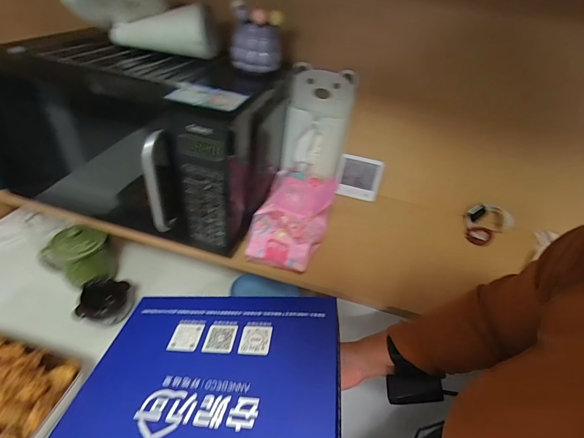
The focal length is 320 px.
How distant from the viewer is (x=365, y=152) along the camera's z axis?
73.8 cm

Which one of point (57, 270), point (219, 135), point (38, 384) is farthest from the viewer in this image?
point (57, 270)

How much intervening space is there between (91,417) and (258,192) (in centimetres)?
43.4

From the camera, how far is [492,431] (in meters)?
0.24

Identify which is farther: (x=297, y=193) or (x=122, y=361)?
(x=297, y=193)

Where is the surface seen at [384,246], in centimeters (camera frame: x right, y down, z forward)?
(24.3, 7.1, 84.8)

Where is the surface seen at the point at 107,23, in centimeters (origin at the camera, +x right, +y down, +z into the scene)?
(-33.8, -35.8, 58.9)

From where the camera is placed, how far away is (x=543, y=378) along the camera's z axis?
21.9 centimetres

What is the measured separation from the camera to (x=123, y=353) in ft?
1.18

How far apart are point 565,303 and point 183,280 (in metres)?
0.68

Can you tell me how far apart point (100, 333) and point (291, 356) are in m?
0.44

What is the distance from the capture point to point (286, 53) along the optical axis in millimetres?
656

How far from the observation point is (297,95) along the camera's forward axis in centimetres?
70.4

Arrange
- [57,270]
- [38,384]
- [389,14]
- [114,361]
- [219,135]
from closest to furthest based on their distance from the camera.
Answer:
1. [114,361]
2. [219,135]
3. [38,384]
4. [389,14]
5. [57,270]

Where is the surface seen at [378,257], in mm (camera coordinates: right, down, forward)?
(232, 102, 859)

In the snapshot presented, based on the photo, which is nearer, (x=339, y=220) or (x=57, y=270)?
(x=57, y=270)

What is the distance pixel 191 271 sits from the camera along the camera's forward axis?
29.16 inches

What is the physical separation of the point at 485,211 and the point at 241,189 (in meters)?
0.55

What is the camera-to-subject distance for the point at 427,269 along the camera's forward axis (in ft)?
2.78

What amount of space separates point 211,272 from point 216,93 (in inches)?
16.54

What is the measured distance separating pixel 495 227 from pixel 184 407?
2.427 feet

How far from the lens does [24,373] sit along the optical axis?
48.8cm

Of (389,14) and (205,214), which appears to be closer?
(205,214)
